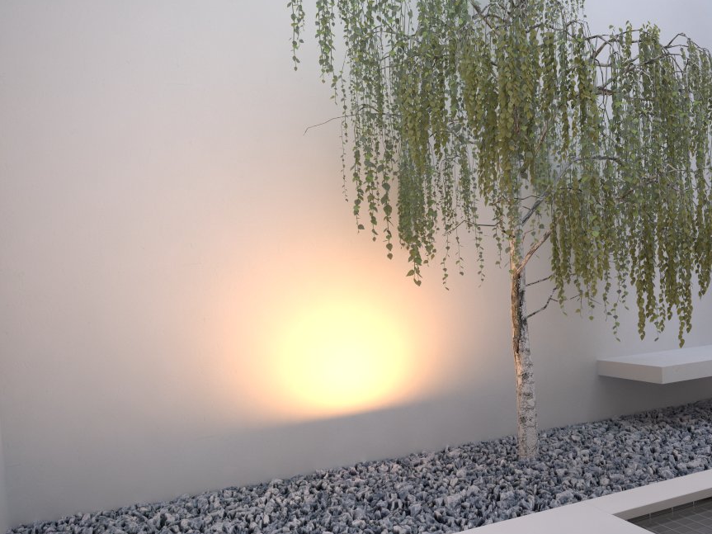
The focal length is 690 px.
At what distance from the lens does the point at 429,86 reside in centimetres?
307

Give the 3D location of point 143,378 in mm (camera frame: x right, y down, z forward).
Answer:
(-983, 553, 3742)

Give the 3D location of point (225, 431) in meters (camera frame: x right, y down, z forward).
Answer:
(-0.63, 0.85, 3.81)

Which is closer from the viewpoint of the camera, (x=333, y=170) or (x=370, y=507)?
(x=370, y=507)

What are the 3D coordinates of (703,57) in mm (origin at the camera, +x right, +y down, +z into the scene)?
(1706, -1086, 3315)

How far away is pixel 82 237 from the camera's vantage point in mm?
3722

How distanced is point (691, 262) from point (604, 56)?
228cm

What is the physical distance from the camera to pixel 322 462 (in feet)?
12.9

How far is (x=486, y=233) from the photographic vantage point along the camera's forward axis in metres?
4.24

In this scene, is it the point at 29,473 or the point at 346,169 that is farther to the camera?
the point at 346,169

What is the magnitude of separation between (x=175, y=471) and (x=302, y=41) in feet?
7.02

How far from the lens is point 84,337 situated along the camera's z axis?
3.69 metres

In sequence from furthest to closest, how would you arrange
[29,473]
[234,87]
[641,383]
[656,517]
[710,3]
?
[710,3] > [641,383] > [234,87] > [29,473] > [656,517]

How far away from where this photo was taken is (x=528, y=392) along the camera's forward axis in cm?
361

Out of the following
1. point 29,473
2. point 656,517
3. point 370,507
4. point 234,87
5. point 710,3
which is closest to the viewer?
point 656,517

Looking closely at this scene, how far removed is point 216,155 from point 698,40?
3.37 m

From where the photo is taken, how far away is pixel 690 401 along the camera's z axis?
180 inches

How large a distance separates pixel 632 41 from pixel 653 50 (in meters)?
0.20

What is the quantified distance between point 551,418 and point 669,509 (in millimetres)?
1738

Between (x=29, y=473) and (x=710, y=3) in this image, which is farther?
(x=710, y=3)

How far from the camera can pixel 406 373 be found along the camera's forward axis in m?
4.06

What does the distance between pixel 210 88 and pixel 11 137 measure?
0.87m

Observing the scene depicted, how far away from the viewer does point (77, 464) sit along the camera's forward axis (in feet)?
12.0
